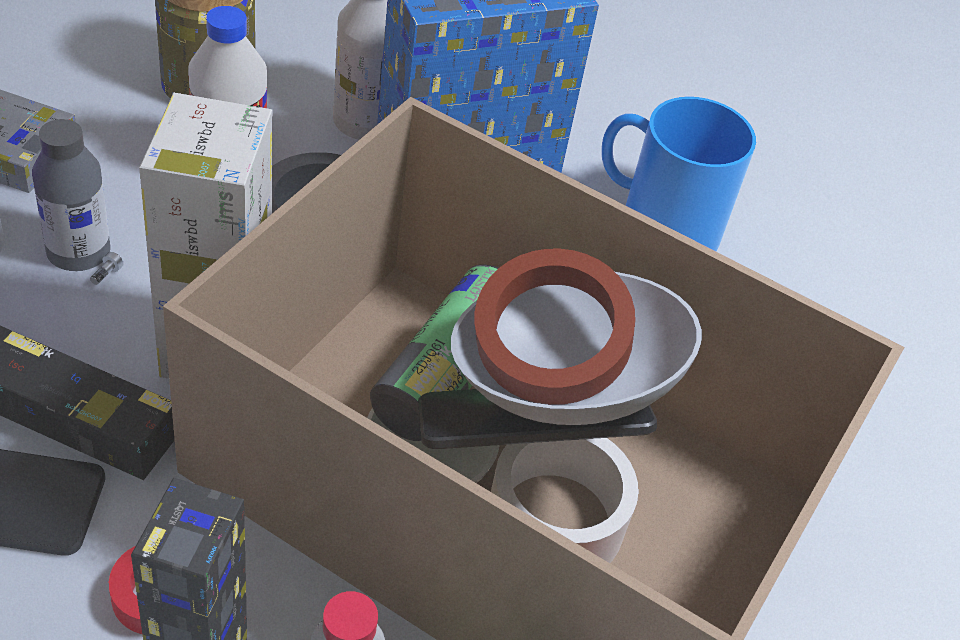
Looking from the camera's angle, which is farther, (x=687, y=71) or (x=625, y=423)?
(x=687, y=71)

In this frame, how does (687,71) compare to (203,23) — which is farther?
(687,71)

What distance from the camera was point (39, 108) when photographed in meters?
1.08

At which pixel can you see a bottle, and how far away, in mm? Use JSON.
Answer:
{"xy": [70, 198], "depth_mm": 945}

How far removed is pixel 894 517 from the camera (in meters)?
0.94

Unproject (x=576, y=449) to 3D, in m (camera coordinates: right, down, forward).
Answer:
(0.067, 0.090, 0.897)

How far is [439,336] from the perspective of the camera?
2.892 feet

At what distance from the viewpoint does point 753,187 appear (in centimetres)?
116.8

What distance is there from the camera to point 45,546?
2.723 ft

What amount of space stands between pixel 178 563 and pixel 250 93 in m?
0.48

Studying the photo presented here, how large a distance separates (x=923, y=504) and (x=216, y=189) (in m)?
0.56

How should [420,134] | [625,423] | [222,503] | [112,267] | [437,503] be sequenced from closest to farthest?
[222,503] → [437,503] → [625,423] → [420,134] → [112,267]

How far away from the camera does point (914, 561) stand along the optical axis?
0.92m

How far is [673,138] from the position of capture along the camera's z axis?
3.584ft

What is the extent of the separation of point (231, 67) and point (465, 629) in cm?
46.6

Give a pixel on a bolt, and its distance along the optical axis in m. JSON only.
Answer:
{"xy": [108, 266], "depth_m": 0.994}

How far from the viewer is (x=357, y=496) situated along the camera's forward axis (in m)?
0.77

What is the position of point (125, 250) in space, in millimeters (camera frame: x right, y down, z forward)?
(-281, -55, 1022)

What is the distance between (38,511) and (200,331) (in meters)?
0.19
